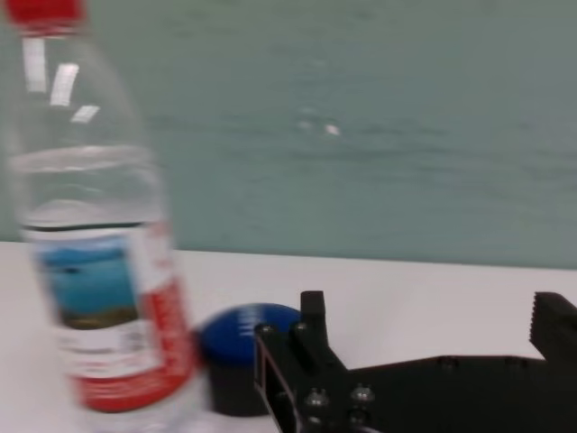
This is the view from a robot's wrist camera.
Input: In this picture, how far from the camera is the spot at pixel 126,81 in metres? Round it.
Output: 0.55
Input: How far is the spot at pixel 7,343 from where the picture was taken in metres? Round it.
Output: 0.42
Input: quick q: the spot at pixel 59,413 farther from cam than the spot at pixel 501,292? (yes/no)
Output: No
Input: How far does the spot at pixel 283,34 lie from the point of view of this shot in metres? Round it.
Output: 0.48
